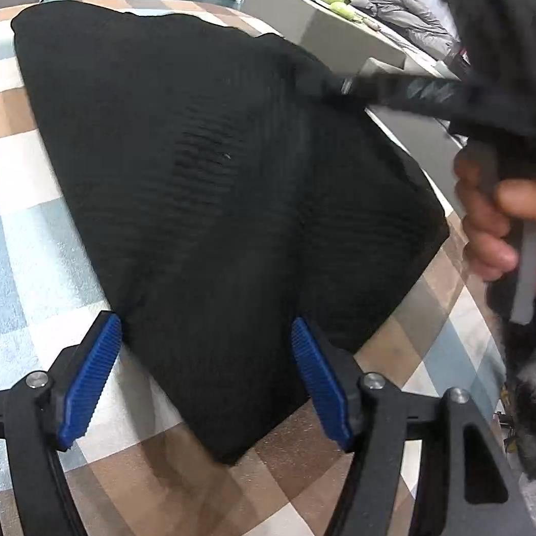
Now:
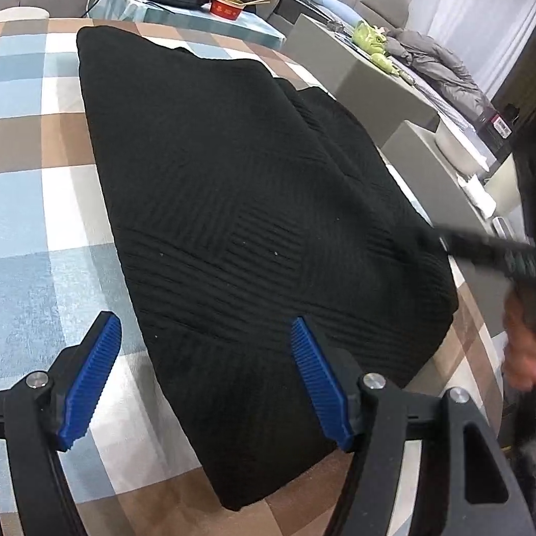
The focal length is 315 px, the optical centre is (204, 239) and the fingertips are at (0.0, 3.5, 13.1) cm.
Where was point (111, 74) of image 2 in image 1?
[49, 42]
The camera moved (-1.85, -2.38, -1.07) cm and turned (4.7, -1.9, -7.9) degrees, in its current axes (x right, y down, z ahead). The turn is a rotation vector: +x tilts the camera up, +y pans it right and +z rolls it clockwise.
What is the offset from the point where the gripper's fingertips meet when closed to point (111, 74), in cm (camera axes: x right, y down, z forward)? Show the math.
Same point in image 1: (49, 42)
Lens distortion: too large to triangulate
Depth ≈ 23.8 cm
Right of the camera ≈ -8.1 cm
Down from the camera ≈ -14.4 cm
From the fingertips = (right, down, depth) − fingertips = (-8.1, -14.4, 23.8) − (0.0, 3.5, 13.1) = (-8.1, -17.9, 10.7) cm
Between the fingers? no
